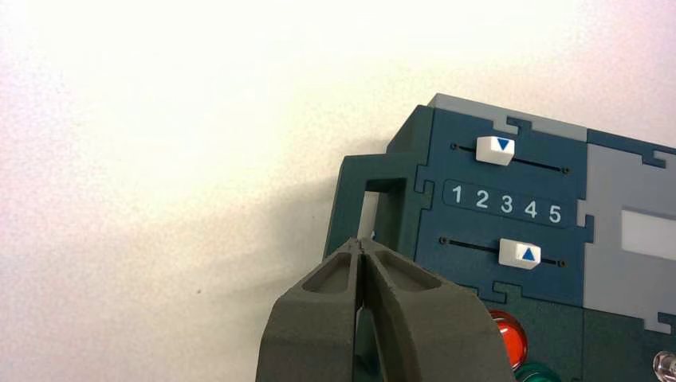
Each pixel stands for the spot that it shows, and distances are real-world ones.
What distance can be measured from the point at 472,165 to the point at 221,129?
0.191 metres

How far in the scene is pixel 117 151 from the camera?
0.264 meters

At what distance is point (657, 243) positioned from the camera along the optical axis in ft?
0.670

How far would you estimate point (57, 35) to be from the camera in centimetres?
27.9

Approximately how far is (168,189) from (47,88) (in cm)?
12.7

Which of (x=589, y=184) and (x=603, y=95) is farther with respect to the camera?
(x=603, y=95)

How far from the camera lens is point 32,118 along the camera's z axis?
262 millimetres

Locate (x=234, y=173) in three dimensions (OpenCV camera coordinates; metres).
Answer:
(-0.080, -0.015, 0.271)

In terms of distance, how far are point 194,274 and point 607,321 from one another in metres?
0.263

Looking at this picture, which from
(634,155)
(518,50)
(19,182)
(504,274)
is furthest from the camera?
(518,50)

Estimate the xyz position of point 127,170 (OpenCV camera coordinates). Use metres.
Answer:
(-0.160, -0.017, 0.262)

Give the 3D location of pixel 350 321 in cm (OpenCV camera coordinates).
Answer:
(0.3, 2.8, 7.5)

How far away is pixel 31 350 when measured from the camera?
23.0cm

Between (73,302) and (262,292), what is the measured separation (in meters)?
0.130

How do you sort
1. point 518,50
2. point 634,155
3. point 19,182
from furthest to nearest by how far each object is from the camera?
point 518,50, point 19,182, point 634,155

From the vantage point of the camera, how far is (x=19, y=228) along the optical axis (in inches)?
9.63

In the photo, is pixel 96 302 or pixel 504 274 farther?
pixel 96 302

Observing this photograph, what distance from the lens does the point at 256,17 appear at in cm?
30.3

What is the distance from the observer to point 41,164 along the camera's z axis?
25.6cm

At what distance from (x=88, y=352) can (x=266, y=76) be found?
242 mm

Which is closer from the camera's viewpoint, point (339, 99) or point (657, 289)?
point (657, 289)

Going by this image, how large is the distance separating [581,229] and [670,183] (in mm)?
72

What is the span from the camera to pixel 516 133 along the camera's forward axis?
209mm
